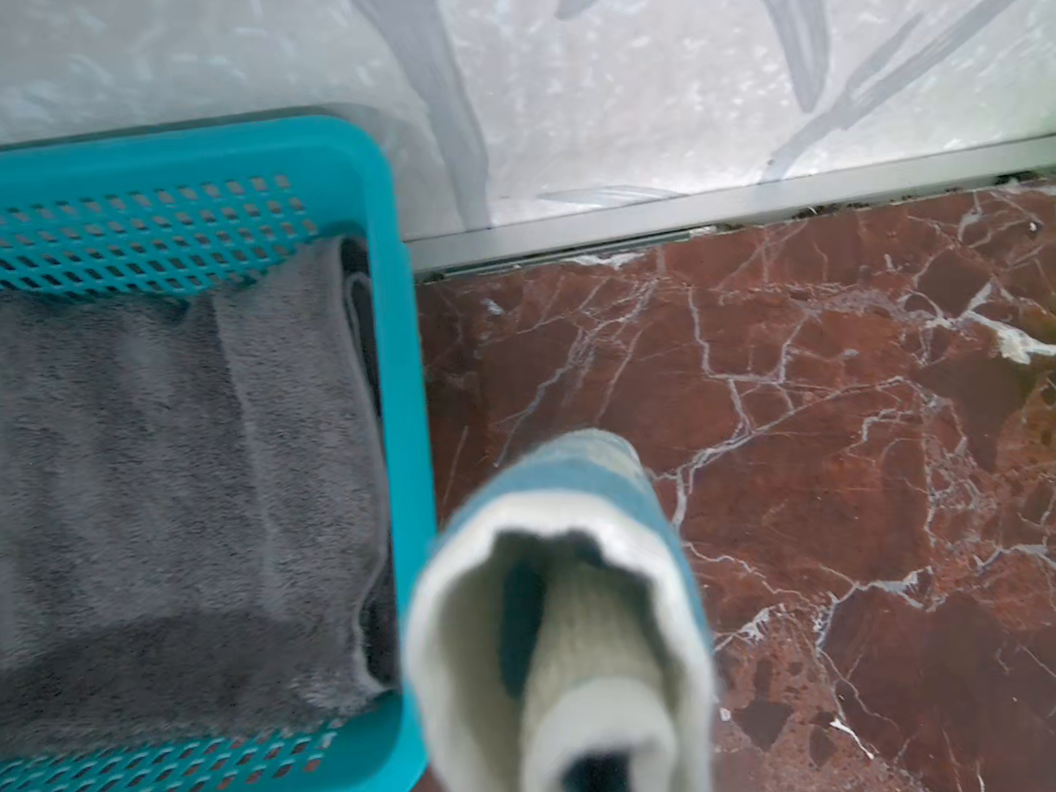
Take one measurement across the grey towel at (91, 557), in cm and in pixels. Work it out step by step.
Physical span ≈ 20.0 cm
Opposite edges: (72, 301), (106, 744)
Apparent span = √((106 - 72)² + (744 - 301)²) = 444 px
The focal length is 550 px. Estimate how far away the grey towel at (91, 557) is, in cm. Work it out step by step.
Distance from the camera = focal length · physical span / apparent span = 550 · 20.0 / 444 = 24.8 cm
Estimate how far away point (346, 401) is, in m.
0.249
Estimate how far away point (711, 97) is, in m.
0.302
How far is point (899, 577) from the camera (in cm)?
31.5
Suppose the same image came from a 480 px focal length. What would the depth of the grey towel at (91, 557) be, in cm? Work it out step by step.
Distance from the camera = focal length · physical span / apparent span = 480 · 20.0 / 444 = 21.6 cm
